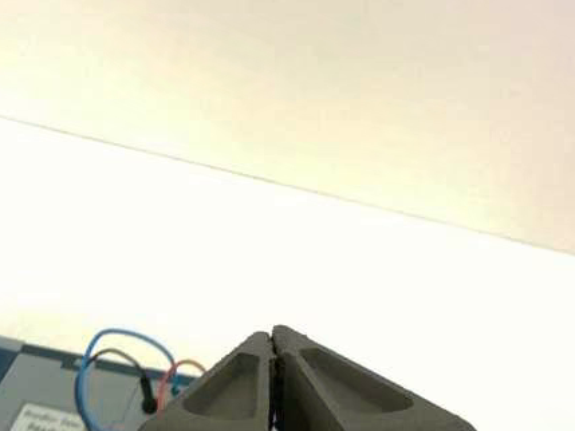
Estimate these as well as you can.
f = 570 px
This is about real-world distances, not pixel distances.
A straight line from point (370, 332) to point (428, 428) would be 476 mm long.
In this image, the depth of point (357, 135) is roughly 639 mm.
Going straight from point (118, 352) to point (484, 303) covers 360 mm.
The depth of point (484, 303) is 584 mm.
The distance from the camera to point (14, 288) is 565 mm.
